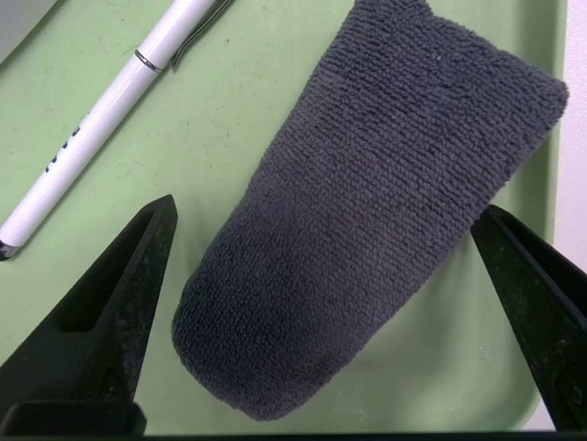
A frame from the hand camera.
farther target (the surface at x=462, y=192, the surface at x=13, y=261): surface at x=13, y=261
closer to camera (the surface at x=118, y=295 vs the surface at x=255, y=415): surface at x=118, y=295
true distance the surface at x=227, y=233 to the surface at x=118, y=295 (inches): 1.3
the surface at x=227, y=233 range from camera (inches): 4.2
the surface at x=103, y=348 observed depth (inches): 2.9
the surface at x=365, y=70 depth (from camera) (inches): 3.6
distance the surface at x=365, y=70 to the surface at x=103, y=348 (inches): 3.1
